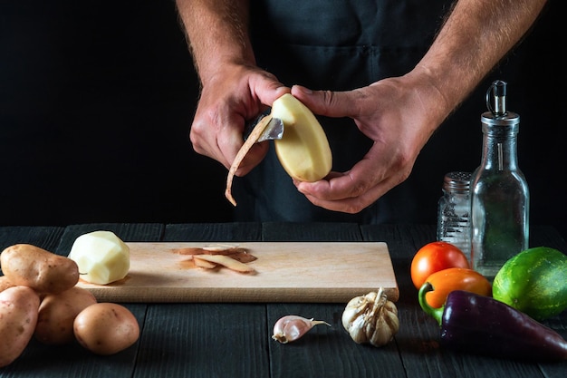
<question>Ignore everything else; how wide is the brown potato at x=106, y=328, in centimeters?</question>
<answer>About 5.5 centimeters</answer>
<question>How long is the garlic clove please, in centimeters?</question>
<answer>About 4.9 centimeters</answer>
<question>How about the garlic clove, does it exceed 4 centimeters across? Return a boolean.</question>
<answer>False</answer>
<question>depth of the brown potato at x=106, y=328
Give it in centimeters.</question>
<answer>About 114.9 centimeters</answer>
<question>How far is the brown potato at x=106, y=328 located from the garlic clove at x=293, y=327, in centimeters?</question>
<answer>About 16.4 centimeters</answer>
